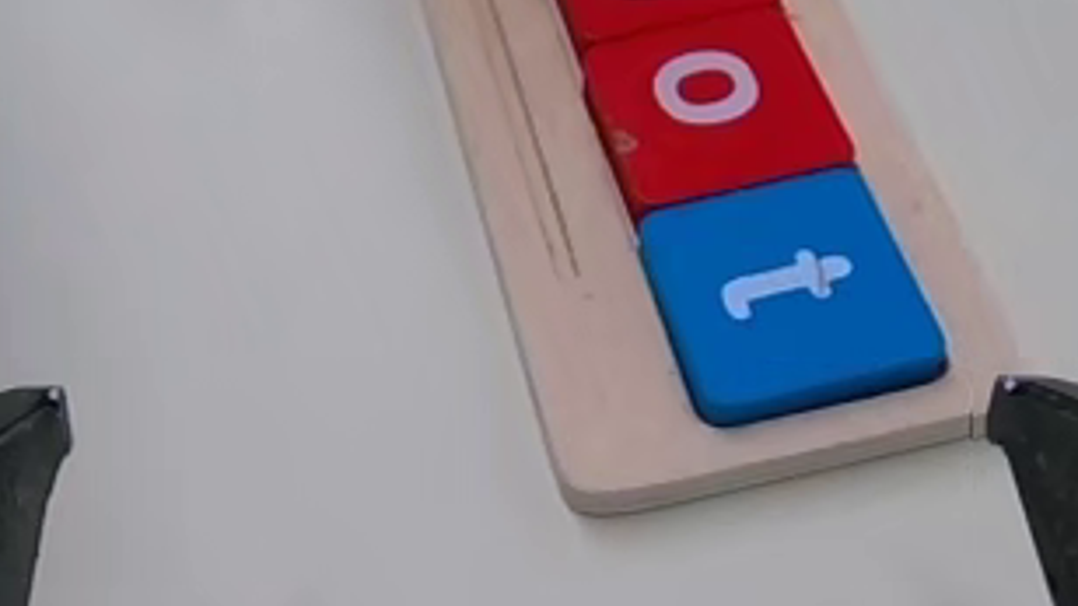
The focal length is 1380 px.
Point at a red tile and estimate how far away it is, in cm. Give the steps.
Position in the image: (712, 106)
Edge pixels: (604, 133), (818, 81)
Size in pixels = sqrt((818 - 604)^2 + (133 - 81)^2) = 220 px
True size: about 3.2 cm
Depth = focal length * true size / size in pixels = 1380 * 3.2 / 220 = 20.1 cm
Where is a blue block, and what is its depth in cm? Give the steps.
Position in the image: (789, 299)
Edge pixels: (670, 326), (908, 269)
Size in pixels = sqrt((908 - 670)^2 + (326 - 269)^2) = 245 px
True size: about 3.2 cm
Depth = focal length * true size / size in pixels = 1380 * 3.2 / 245 = 18.0 cm
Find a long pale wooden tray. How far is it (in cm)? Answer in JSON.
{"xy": [628, 443], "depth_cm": 17.8}
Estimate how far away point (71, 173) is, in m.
0.218
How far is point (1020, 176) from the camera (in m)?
0.204
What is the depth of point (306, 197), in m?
0.211
